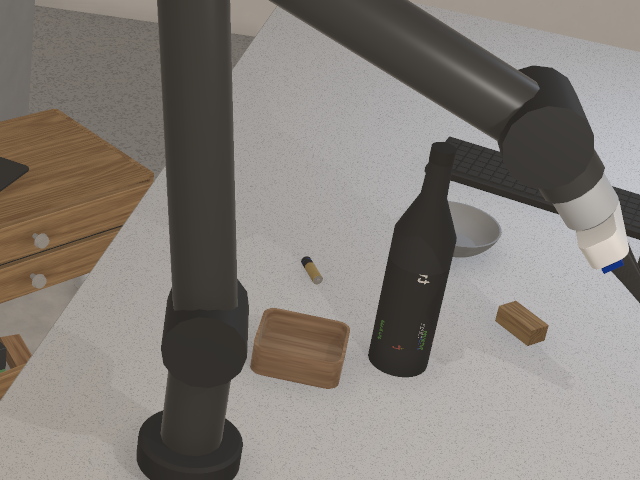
Input: Let me check the distance from the battery at (311,270) to the surface at (285,176). Report lengths in feet.
Output: around 1.0 ft
Input: In this photo, does the battery at (311,270) lie less than 10 ft from the point the shot was taken from? Answer yes or no.
Output: yes
Input: Distance of the tray at (300,348) from the lens? Report lengths in feet.
Output: around 5.8 ft
Input: Report the depth value at the block at (521,323). Report lengths in feet.
Output: around 6.1 ft
Input: The surface at (569,125) and the bottle at (416,274): how much farther off is the second one? Report lengths in feet.
Output: around 1.2 ft
Input: is the surface at (630,309) further away than 3.7 ft from cam
Answer yes or no.
Output: yes
Input: Estimate the distance from the camera to the surface at (411,320). Report lengths in feet.
Output: around 5.7 ft
Input: Need the farther of the surface at (210,421) and the surface at (285,176) from the camera.
Output: the surface at (285,176)
